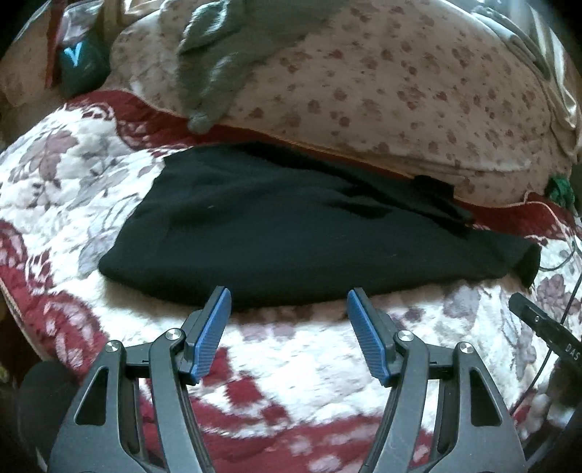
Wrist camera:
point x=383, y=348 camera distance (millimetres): 71
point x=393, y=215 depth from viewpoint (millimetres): 244
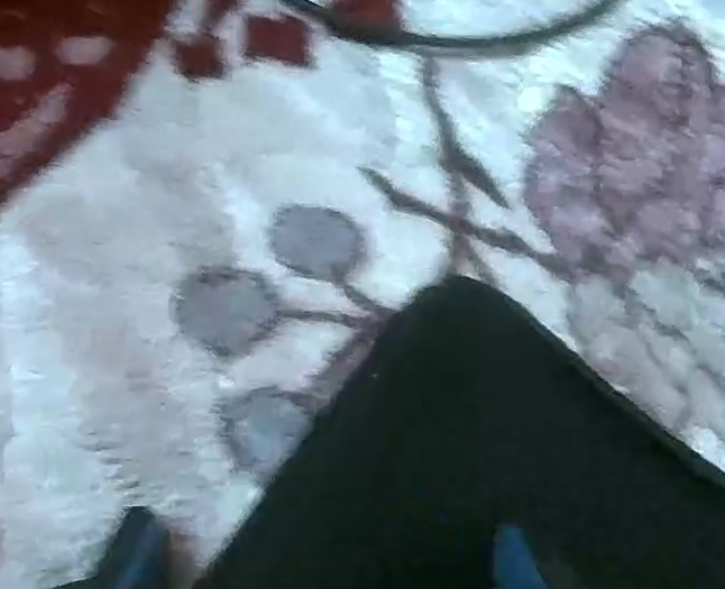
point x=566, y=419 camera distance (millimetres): 130
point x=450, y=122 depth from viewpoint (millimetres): 213
